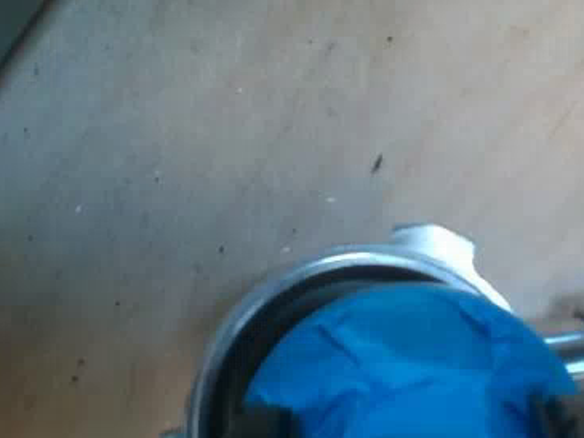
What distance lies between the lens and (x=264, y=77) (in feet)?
0.667

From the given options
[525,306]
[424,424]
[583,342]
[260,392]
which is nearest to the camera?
[424,424]

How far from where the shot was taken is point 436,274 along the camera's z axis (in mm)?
153

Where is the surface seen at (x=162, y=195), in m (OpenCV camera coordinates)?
(-0.026, -0.005, 0.197)

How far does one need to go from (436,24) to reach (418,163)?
31mm

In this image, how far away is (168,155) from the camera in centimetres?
19.9

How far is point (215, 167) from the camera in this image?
0.199 m

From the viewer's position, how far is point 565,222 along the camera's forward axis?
8.07 inches

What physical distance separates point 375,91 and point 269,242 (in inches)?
1.54

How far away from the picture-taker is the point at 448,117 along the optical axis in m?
0.206

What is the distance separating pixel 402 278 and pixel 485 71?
73 millimetres

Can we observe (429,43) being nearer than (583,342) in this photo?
No

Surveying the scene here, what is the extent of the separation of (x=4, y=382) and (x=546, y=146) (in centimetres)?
12.0

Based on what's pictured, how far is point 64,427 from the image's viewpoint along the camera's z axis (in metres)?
0.189

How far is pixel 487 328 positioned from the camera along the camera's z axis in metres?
0.126

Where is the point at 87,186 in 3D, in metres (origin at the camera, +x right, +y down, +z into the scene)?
(-0.040, -0.006, 0.196)

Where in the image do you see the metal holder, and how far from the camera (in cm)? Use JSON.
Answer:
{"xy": [229, 338], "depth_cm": 15.2}

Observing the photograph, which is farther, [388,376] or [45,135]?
[45,135]

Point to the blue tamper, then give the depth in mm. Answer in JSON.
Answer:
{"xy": [386, 354], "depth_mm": 122}
